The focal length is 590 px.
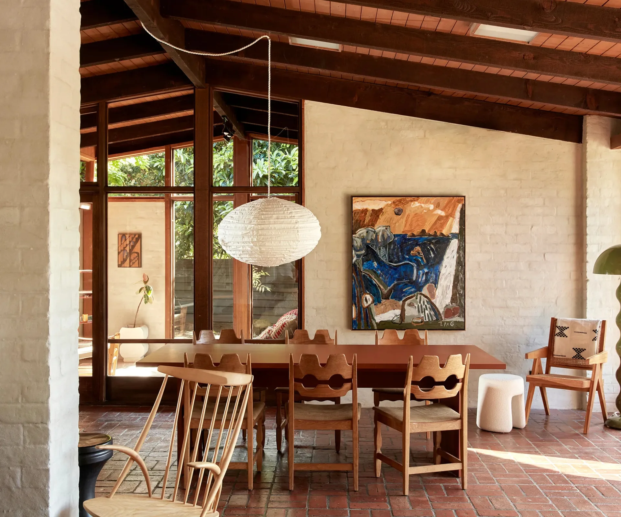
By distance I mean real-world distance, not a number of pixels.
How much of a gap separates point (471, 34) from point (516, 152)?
2.09 m

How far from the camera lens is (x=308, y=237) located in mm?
4617

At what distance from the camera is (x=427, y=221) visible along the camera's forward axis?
6555 mm

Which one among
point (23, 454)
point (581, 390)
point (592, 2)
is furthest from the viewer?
point (581, 390)

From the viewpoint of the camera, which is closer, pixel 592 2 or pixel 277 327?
pixel 592 2

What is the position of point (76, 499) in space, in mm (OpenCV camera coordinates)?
(-1162, 1197, 2953)

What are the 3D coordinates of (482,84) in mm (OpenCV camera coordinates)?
(1654, -1669, 5703)

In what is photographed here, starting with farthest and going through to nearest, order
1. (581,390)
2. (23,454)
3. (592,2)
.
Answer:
(581,390), (592,2), (23,454)

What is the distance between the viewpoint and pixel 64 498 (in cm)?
283

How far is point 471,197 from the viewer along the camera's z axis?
259 inches

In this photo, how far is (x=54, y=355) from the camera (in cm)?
275

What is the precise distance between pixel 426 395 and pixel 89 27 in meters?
4.15

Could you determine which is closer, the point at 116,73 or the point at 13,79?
the point at 13,79

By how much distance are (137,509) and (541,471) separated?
3189mm

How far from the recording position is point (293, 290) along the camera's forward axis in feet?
22.2

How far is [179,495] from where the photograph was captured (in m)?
4.04

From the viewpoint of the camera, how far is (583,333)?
604 centimetres

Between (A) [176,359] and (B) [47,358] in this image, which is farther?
(A) [176,359]

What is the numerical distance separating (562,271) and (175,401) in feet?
14.8

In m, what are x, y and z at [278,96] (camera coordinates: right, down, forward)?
(-0.36, -1.83, 6.70)

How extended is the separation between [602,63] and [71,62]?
4127 millimetres

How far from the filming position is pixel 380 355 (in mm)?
4805

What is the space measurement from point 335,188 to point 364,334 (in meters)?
1.67
